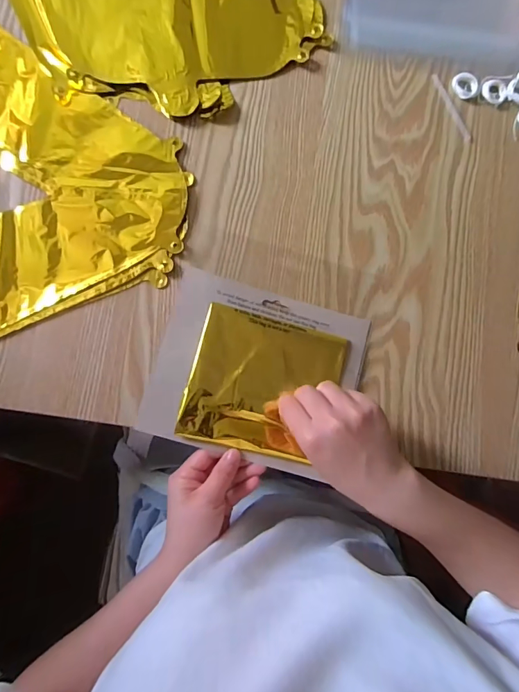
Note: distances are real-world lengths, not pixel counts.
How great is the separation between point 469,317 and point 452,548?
0.223m

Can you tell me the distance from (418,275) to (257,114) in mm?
239

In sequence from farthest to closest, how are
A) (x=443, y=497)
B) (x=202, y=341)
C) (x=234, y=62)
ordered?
1. (x=234, y=62)
2. (x=202, y=341)
3. (x=443, y=497)

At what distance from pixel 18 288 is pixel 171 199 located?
172 millimetres

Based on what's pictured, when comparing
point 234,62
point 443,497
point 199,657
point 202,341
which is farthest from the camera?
point 234,62

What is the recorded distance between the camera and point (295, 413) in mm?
352

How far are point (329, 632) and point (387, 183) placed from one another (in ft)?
1.337

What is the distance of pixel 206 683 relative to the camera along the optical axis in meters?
0.229

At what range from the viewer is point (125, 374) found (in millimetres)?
416

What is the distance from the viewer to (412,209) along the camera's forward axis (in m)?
0.448

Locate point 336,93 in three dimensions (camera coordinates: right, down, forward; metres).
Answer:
(0.082, -0.270, 0.453)

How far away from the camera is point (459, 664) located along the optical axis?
0.241m

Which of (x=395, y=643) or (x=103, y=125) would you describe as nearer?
(x=395, y=643)

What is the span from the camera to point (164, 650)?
24.9 cm

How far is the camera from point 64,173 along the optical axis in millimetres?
421

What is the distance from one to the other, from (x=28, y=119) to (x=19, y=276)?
6.39 inches

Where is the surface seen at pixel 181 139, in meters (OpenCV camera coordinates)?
(-0.080, -0.213, 0.436)

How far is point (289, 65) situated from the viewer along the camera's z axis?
449 mm

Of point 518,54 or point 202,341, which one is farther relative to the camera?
point 518,54

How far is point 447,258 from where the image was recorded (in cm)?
44.5

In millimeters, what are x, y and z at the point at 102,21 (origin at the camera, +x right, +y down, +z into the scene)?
(-163, -338, 441)

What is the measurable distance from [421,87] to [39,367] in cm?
49.4
